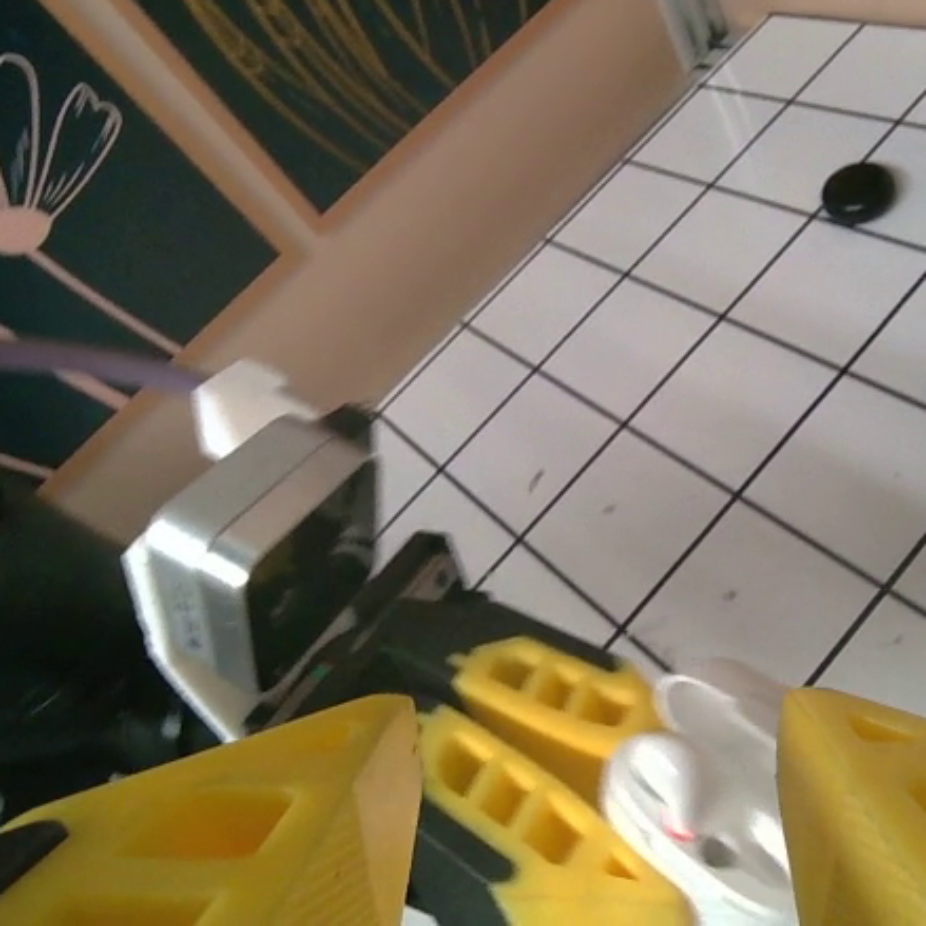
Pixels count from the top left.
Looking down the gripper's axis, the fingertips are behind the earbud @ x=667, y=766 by 4.5 cm.
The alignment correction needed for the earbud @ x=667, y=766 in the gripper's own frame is 1.5 cm right and 5.6 cm down.
